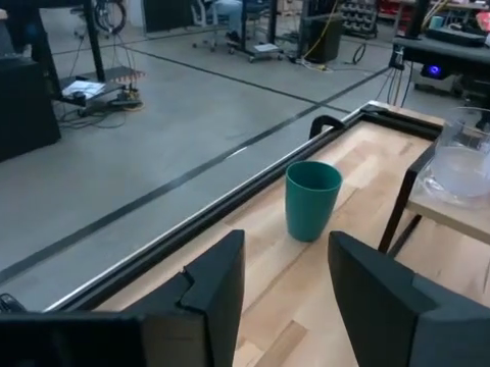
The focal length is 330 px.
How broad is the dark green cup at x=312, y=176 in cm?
6.7 centimetres
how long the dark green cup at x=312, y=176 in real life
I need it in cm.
11.5 centimetres
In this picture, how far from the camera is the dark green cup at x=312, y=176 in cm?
48.9 centimetres
